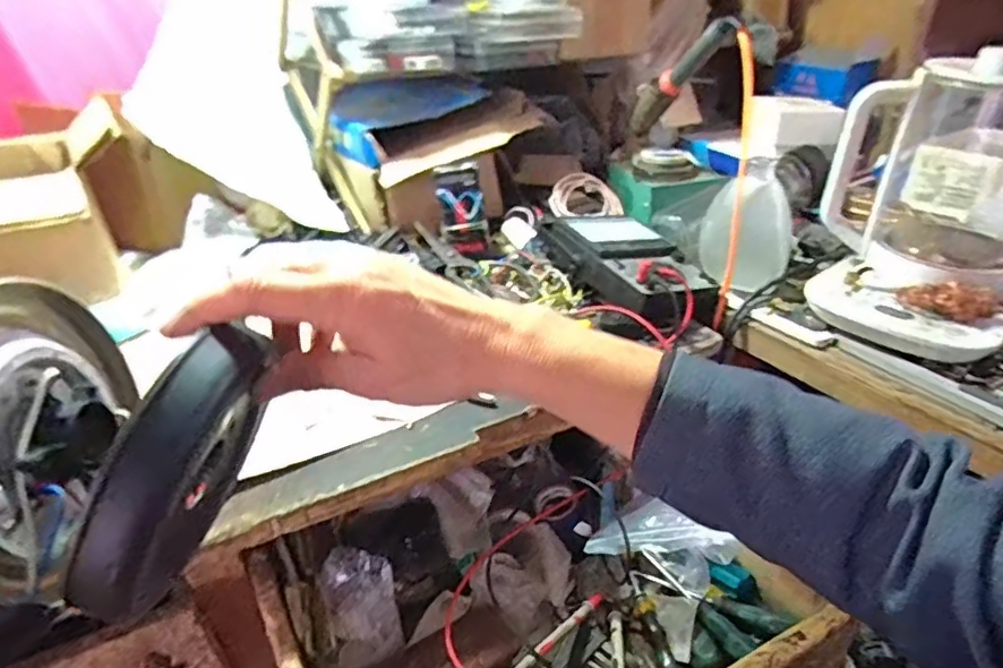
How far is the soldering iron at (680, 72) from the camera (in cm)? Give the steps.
Edge pixels: (737, 17), (629, 134)
True span across the line of sight ≈ 17.2 cm
Span in the image = √((737 − 629)² + (134 − 17)²) = 159 px
Focal length ≈ 670 px
Depth = focal length × true span ÷ span in the image = 670 × 17.2 ÷ 159 = 72.5 cm
